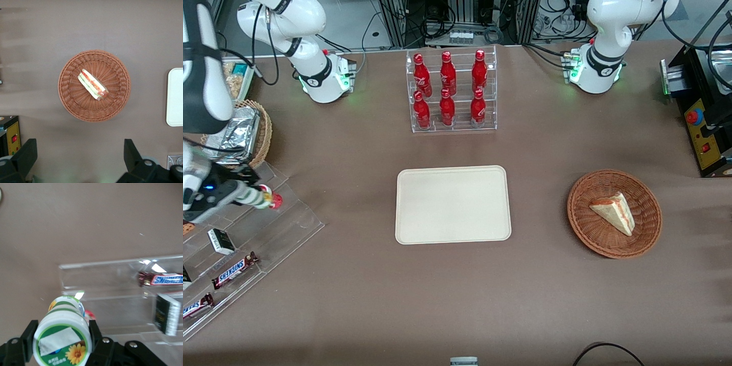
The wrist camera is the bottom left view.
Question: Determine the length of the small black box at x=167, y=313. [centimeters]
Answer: Tip to tip, the small black box at x=167, y=313 measures about 7.8 cm.

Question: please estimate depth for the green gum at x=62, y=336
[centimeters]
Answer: From the lens, the green gum at x=62, y=336 is about 12.9 cm away.

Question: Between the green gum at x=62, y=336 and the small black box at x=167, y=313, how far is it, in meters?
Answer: The estimated distance from the green gum at x=62, y=336 to the small black box at x=167, y=313 is 0.266 m.

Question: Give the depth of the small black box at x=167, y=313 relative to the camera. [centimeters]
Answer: The depth of the small black box at x=167, y=313 is 29.9 cm.

